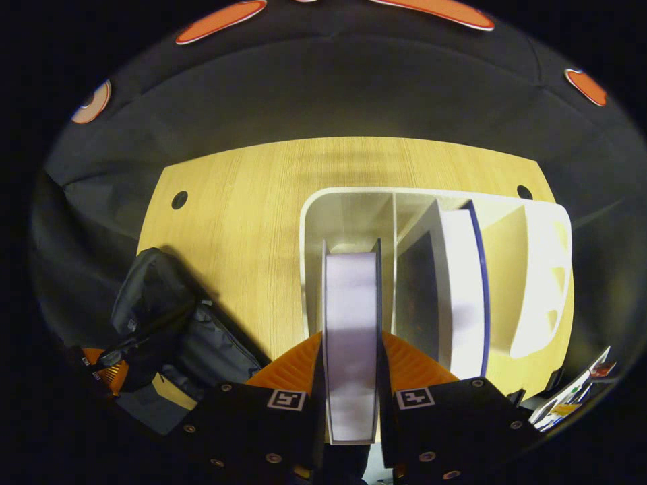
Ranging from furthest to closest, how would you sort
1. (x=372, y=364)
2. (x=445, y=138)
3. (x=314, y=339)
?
(x=445, y=138), (x=314, y=339), (x=372, y=364)

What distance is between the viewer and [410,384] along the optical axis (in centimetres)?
6.9

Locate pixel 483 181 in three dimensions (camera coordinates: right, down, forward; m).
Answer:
(0.350, -0.160, 0.365)

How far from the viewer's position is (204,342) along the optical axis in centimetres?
32.1

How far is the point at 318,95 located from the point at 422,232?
0.295 metres

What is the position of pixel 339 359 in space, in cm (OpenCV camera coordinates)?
(0.8, 7.9, 11.2)

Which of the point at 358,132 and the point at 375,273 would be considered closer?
the point at 375,273

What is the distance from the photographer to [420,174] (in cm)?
38.6

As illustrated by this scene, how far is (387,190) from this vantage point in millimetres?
182

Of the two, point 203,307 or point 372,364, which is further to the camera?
point 203,307

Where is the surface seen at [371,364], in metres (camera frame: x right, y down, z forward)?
(0.027, 0.082, 0.107)

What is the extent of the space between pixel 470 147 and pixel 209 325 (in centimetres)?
71.1

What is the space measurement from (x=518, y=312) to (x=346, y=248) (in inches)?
10.99

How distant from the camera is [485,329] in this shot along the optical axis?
0.344 ft

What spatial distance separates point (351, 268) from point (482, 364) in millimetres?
127

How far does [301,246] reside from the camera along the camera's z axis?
19.7cm

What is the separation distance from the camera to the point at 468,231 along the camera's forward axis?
0.129 meters

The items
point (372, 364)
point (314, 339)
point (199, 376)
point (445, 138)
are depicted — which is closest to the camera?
point (372, 364)

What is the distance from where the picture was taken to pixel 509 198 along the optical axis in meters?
0.165

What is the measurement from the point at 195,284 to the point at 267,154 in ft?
1.149

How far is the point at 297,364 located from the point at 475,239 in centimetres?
14.7

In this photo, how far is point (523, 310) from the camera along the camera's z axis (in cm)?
15.6

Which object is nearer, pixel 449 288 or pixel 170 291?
pixel 449 288
